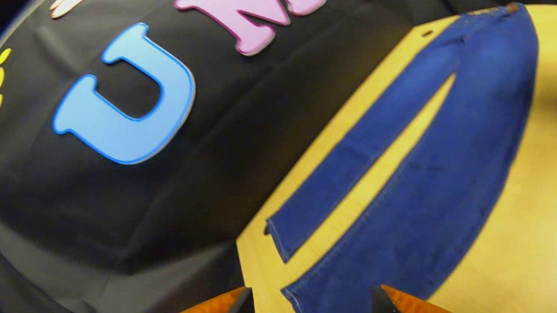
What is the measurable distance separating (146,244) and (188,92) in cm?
42.7

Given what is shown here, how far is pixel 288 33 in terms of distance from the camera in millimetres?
548

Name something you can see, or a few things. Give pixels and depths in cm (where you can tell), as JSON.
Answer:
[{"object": "yellow wooden table", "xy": [552, 208]}, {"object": "dark blue denim jeans", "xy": [432, 163], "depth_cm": 29.4}]

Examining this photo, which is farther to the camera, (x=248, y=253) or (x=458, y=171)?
(x=248, y=253)

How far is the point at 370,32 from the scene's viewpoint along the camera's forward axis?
0.627m

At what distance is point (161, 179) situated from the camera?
19.90 inches

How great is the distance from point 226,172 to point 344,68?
1.507ft

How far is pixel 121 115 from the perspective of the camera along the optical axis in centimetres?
44.2

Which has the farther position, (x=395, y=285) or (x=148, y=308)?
(x=148, y=308)

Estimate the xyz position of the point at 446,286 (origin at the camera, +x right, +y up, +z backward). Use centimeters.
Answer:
(16.6, -14.5, -16.3)

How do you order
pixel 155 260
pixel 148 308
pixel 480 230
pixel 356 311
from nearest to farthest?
pixel 480 230, pixel 356 311, pixel 148 308, pixel 155 260

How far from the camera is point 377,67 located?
0.668m

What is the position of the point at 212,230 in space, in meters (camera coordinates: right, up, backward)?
(-0.179, -0.215, -0.592)

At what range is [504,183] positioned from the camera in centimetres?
17.4

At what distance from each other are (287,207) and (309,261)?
195 mm

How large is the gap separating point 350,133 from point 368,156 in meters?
0.113

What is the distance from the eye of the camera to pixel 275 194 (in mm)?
643

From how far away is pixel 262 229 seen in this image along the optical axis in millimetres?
597
